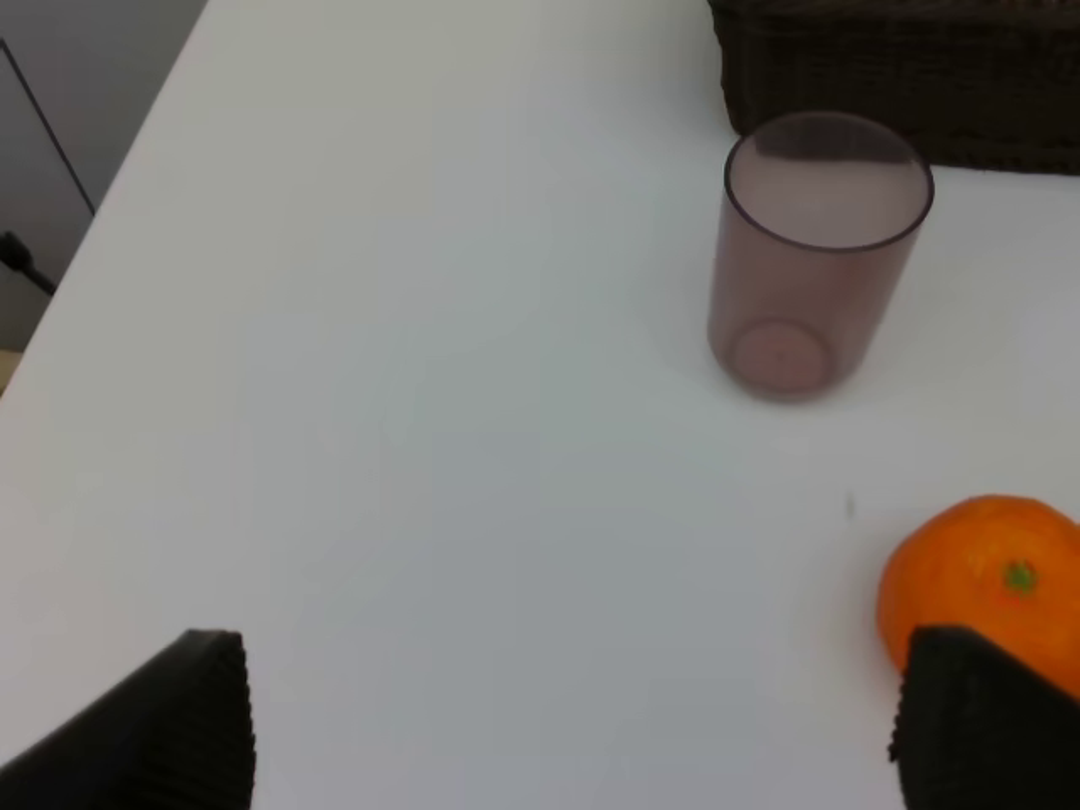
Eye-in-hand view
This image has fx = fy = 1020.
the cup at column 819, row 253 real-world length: 111mm.
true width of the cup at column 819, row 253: 69mm.
